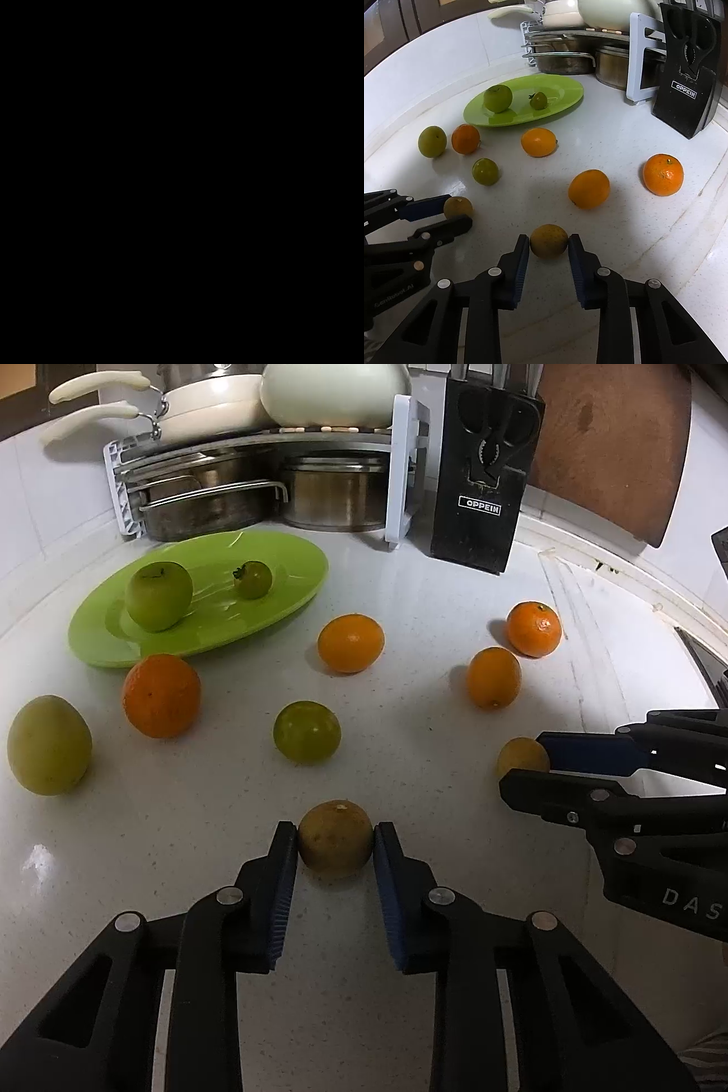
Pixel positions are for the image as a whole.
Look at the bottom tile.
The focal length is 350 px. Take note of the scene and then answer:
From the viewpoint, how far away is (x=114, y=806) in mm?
128

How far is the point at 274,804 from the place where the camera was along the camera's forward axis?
0.460 ft

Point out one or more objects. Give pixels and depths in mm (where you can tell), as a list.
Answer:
- green plate [284,555]: 275 mm
- wooden board [613,442]
- small brown fruit [335,854]: 107 mm
- green apple [159,595]: 179 mm
- black knife block [485,494]: 262 mm
- small green tomato [254,578]: 221 mm

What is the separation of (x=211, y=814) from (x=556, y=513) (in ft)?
1.831

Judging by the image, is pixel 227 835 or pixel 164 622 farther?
pixel 164 622

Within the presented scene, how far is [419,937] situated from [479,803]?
0.091 m

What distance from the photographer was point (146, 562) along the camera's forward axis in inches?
10.60

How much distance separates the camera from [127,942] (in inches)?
1.99

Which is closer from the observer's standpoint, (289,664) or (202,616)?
(289,664)

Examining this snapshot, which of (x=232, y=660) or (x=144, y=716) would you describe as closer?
(x=144, y=716)

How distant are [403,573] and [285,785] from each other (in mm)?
231

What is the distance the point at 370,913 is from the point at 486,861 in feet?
0.174

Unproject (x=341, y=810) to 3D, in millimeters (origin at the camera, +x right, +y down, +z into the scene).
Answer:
(-8, 28, 114)

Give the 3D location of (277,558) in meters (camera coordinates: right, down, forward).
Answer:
(-0.074, -0.152, 0.275)

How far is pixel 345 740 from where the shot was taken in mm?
165

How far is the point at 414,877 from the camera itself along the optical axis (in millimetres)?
88

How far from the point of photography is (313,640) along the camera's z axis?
21.3 centimetres

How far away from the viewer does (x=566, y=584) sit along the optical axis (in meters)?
0.341
